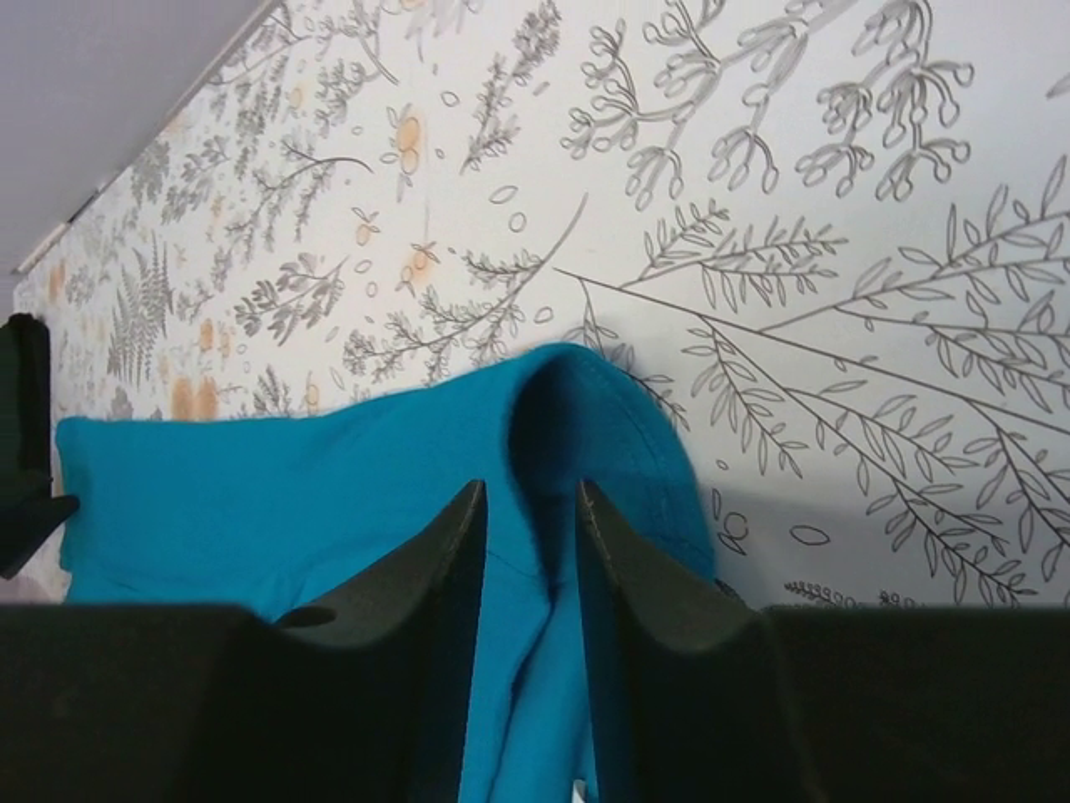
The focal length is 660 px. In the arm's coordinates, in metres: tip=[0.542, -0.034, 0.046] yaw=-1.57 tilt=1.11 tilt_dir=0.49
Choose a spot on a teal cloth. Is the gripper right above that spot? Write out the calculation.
Teal cloth: pixel (258, 514)
Going straight down, the gripper lands at: (610, 485)
Gap right in the image ~ -0.212 m
Gap up in the image ~ -0.026 m
Image right, in the arm's axes = (cos(yaw), sin(yaw)) = (cos(-1.57), sin(-1.57)) = (0.001, -1.000)
Image up, in the arm's axes = (-sin(yaw), cos(yaw)) = (1.000, 0.001)
Move = gap right * image right + gap up * image up = -0.212 * (0.001, -1.000) + (-0.026) * (1.000, 0.001) = (-0.026, 0.212) m
Target = tip + move = (0.542, -0.034) + (-0.026, 0.212) = (0.516, 0.178) m
Length of the move = sqrt((-0.026)**2 + 0.212**2) = 0.214 m
Lined up (within 0.02 m)? 0.214 >= 0.02, so no
